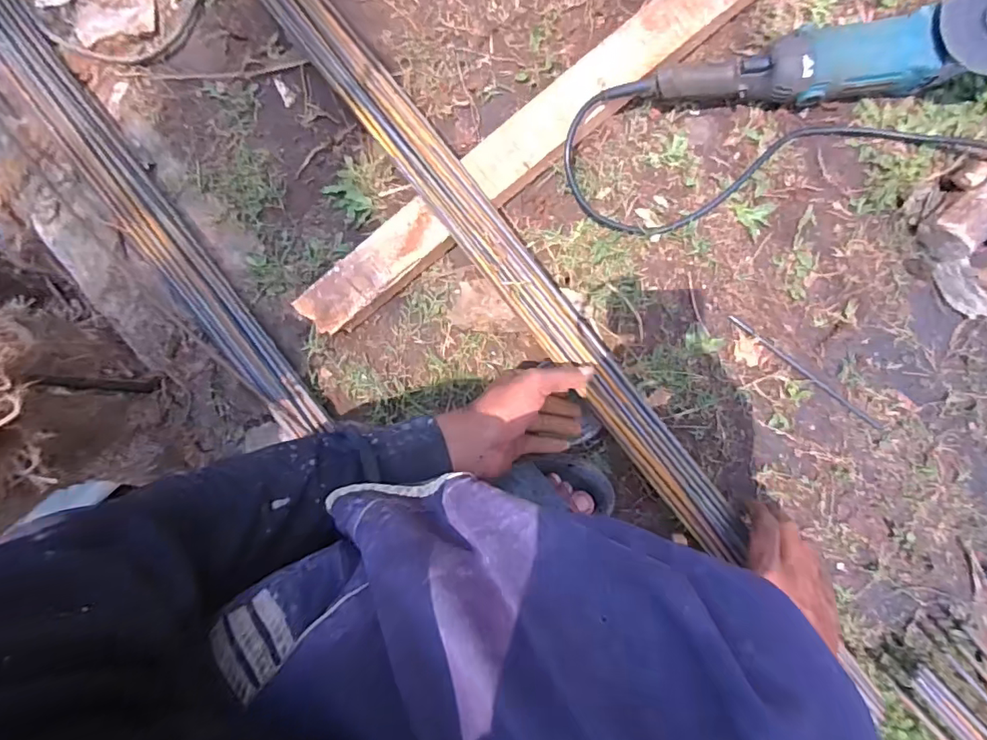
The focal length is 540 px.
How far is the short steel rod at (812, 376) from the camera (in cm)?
55.4
